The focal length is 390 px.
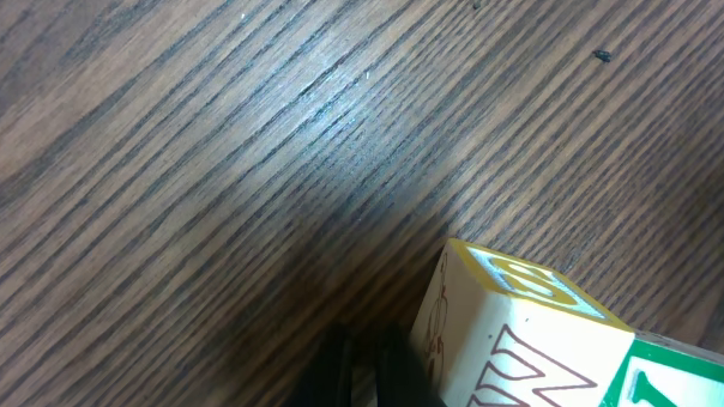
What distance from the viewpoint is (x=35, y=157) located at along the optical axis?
9.3 centimetres

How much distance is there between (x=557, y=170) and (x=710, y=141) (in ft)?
0.144

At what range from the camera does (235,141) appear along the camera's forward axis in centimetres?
9.7

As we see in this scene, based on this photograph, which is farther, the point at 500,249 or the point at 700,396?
the point at 500,249

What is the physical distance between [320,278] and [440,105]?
0.175 feet

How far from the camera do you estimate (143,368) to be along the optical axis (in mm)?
94

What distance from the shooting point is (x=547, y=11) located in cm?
10.2

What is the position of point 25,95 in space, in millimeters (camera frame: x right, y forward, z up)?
(-82, 94, 26)

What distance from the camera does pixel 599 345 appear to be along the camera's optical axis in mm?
68

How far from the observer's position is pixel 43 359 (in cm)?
9.3

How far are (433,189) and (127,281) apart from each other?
79mm

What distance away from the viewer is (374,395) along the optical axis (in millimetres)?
98

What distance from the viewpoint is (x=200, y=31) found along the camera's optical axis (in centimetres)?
9.6

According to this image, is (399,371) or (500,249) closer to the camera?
(399,371)

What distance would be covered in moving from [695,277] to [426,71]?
0.301 ft

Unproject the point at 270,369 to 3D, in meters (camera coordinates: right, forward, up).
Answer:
(-0.023, 0.096, -0.041)

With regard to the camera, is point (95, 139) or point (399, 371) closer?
point (399, 371)

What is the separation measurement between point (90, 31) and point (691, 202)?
16.2 centimetres

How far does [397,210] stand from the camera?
3.90 inches

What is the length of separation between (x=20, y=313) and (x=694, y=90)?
0.597ft

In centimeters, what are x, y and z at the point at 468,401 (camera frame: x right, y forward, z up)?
(1.9, 6.9, -3.6)
